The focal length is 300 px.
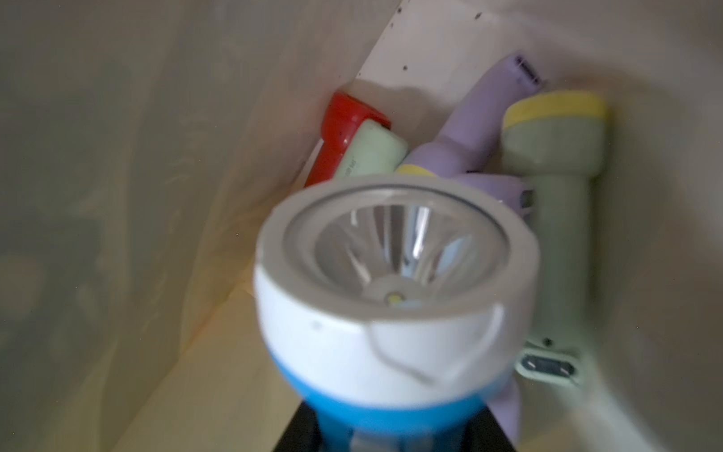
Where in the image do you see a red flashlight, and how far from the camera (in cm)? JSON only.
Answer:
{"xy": [339, 134], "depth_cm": 21.1}

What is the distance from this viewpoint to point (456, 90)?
196 mm

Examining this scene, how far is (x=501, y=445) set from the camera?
66 mm

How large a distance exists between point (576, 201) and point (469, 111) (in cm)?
7.3

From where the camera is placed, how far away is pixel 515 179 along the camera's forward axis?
0.141 meters

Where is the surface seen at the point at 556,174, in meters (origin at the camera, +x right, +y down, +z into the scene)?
(0.089, -0.022, 0.130)

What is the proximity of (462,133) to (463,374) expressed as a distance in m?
0.140

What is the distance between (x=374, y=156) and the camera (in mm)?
187

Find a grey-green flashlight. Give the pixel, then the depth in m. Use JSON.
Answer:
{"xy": [553, 148], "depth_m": 0.128}

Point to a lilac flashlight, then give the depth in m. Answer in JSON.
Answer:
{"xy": [474, 119], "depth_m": 0.166}

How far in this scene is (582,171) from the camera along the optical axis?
128 millimetres

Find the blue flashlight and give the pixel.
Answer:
[396,300]

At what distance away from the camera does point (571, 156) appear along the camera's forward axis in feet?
0.414

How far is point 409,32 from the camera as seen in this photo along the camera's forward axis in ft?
0.670

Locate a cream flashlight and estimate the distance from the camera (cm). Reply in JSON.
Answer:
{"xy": [371, 153], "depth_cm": 18.8}

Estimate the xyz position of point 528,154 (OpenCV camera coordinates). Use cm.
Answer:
(7.8, -3.1, 13.5)

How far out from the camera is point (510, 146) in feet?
0.474

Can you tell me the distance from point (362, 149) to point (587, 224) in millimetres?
126
